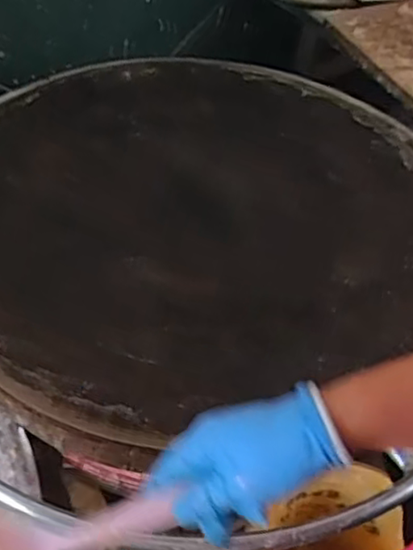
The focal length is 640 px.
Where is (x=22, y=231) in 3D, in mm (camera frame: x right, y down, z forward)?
(-199, -47, 687)

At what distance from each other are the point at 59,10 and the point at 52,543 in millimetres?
997

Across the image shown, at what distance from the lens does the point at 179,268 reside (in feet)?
2.164

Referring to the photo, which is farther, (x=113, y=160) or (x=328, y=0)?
(x=328, y=0)

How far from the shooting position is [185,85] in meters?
0.874

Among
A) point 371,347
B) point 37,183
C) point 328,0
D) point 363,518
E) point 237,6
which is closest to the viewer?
point 363,518

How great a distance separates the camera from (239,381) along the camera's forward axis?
0.582 metres

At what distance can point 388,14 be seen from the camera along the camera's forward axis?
1.058 m

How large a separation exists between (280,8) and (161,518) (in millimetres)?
1025

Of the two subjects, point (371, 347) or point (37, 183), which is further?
point (37, 183)

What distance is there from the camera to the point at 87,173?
0.773 meters

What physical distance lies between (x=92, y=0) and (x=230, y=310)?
81.6 centimetres

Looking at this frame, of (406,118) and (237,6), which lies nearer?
(406,118)

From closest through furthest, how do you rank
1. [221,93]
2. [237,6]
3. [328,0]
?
[221,93] → [328,0] → [237,6]

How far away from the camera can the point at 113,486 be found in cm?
71.4

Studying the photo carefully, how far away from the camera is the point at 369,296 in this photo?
66.2cm

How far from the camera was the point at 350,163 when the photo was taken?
79.8cm

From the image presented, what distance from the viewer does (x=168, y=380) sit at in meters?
0.576

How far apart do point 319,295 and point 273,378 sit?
110 millimetres

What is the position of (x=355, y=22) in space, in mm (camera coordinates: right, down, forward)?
(224, -381, 1039)

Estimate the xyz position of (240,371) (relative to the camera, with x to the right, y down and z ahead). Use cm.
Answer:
(3.2, 8.9, 58.8)

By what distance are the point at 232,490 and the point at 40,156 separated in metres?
0.529

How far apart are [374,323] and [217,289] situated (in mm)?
158
